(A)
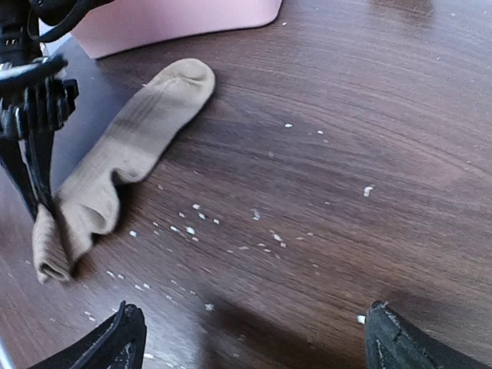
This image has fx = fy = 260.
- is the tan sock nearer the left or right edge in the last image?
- Left
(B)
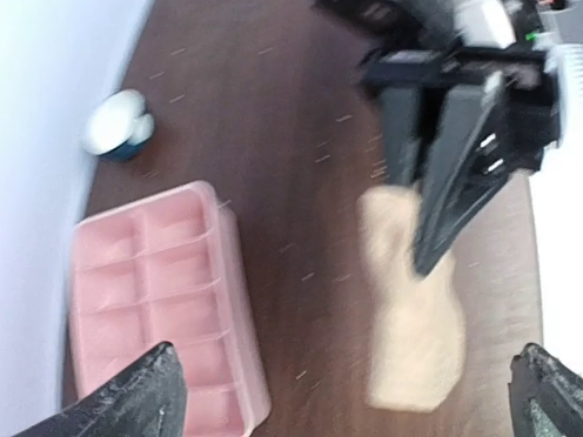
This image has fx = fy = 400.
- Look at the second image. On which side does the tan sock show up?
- Right
